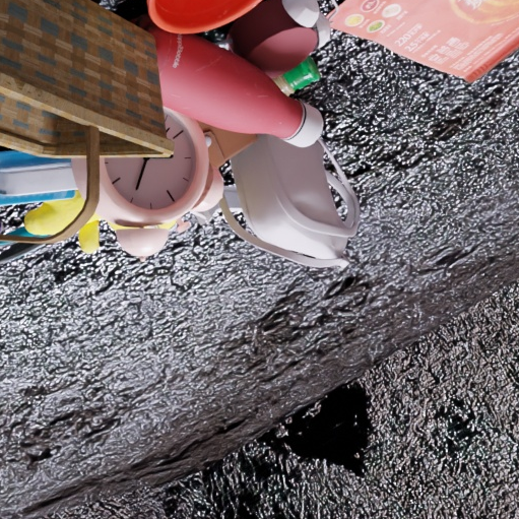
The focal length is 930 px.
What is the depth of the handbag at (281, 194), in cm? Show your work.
Opposite edges: (220, 204), (359, 204)
True span parallel to the image plane ~ 16.7 cm
Apparent span = 359 - 220 = 139 px
Distance = focal length * true span / apparent span = 930 * 16.7 / 139 = 111.7 cm
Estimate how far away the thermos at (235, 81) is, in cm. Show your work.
Opposite edges: (157, 59), (322, 132)
True span parallel to the image plane ~ 17.5 cm
Apparent span = sqrt((322 - 157)**2 + (132 - 59)**2) = 180 px
Distance = focal length * true span / apparent span = 930 * 17.5 / 180 = 90.4 cm
